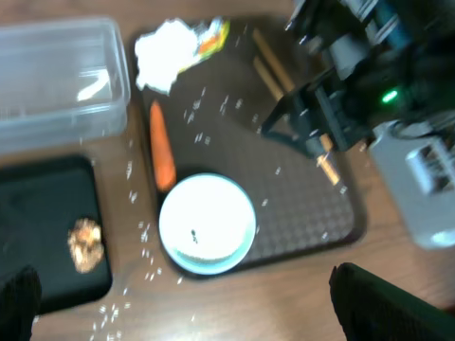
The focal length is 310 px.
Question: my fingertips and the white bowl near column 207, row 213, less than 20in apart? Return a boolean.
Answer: true

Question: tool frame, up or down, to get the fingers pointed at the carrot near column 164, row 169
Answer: down

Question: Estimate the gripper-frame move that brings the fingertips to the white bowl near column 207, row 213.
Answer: right: 2.7cm, down: 16.4cm and forward: 27.9cm

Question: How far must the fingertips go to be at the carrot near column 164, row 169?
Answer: roughly 32.6cm

